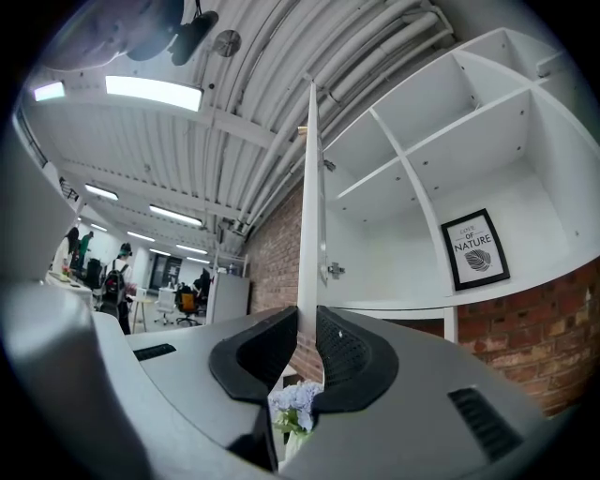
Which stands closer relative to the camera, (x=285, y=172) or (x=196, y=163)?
(x=285, y=172)

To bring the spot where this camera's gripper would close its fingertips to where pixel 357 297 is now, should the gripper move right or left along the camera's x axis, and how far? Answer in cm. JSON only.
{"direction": "right", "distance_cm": 18.3}

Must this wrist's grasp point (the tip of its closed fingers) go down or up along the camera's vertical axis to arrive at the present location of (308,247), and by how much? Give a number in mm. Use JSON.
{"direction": "up", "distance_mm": 44}

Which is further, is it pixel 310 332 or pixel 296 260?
pixel 296 260

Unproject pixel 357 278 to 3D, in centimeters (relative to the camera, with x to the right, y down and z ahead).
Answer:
(18.1, 14.1, 45.6)

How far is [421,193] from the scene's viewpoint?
0.681 feet

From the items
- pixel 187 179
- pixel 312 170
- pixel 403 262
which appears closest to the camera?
pixel 312 170

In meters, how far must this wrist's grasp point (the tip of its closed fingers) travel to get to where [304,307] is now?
0.008

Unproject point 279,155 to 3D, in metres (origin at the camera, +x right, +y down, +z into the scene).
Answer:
(-0.280, -0.944, 1.471)

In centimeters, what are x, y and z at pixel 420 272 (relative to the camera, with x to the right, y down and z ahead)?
(36.2, 10.8, 36.3)

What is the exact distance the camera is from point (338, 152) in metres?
0.575

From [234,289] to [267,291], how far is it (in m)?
0.763

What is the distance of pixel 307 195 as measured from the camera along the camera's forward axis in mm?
140

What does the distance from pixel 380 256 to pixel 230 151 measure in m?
2.099

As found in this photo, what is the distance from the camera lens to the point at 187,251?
403.9 centimetres

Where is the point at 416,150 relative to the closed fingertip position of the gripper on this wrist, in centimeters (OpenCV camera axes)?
(26.2, -25.1, 13.4)

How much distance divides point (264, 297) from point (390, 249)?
155.6 cm

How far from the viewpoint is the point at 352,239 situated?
1.637 ft

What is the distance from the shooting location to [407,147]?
1.545 ft

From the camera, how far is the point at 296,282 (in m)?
1.100

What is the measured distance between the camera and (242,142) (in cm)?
150.2

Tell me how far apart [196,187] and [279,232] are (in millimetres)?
2037

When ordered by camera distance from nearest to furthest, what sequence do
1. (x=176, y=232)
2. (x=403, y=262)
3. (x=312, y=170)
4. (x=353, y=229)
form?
(x=312, y=170) < (x=403, y=262) < (x=353, y=229) < (x=176, y=232)

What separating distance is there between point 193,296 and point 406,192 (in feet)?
17.445

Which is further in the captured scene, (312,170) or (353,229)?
(353,229)

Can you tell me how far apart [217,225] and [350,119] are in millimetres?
3398

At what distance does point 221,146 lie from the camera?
4.945 feet
